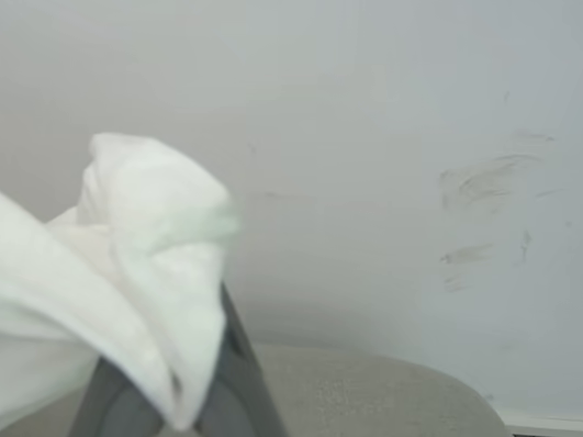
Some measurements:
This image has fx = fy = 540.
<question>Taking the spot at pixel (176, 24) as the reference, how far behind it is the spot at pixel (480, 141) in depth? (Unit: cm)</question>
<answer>9.6 centimetres</answer>
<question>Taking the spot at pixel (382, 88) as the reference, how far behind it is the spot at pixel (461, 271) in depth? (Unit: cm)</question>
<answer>13.5 centimetres</answer>
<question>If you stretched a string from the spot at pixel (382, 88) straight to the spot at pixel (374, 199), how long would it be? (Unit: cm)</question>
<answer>10.9 centimetres</answer>
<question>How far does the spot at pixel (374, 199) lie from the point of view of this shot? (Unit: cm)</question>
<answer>52.6 centimetres</answer>
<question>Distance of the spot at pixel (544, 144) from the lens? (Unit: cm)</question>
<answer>50.9 centimetres</answer>
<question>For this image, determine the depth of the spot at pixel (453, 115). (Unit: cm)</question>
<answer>48.2 centimetres</answer>
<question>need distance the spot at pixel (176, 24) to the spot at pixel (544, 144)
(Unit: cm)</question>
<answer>32.5 centimetres</answer>
